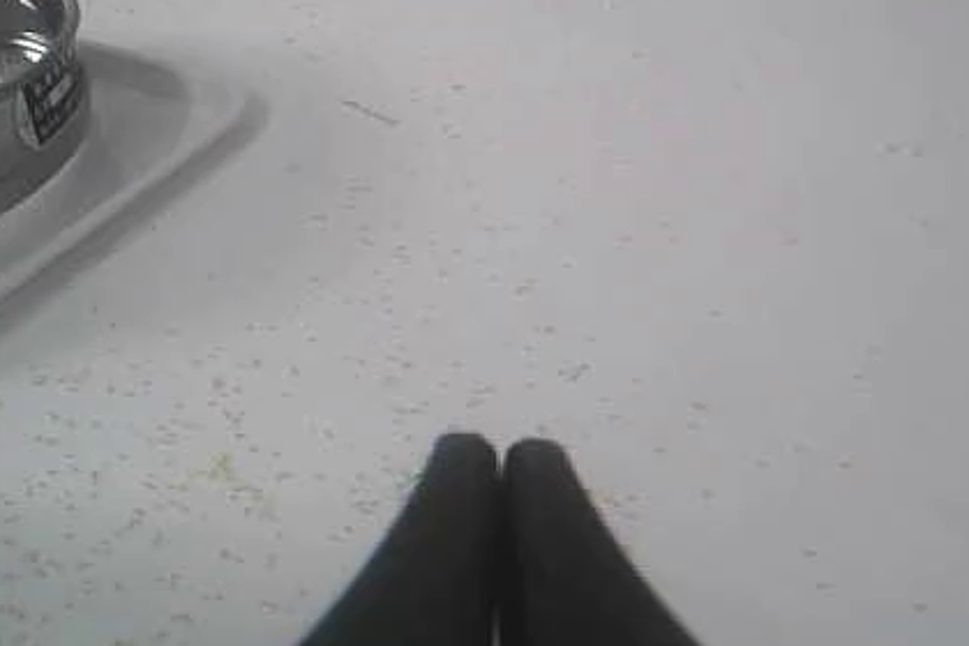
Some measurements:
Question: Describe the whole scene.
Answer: A pale, speckled surface fills most of the view, with two dark gripper fingers reaching in from the bottom. At the upper left, part of a shiny, rounded metallic object with a black and white label sits on a pale, raised-edge area.

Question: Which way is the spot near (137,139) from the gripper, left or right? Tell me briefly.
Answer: Left.

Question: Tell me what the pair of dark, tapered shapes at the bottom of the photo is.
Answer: They look like the two fingers of the gripper, held close together.

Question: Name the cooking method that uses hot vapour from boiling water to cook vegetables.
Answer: Steaming

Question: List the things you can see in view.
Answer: Gripper fingers, a speckled pale surface, a shiny labelled object, a pale raised edge

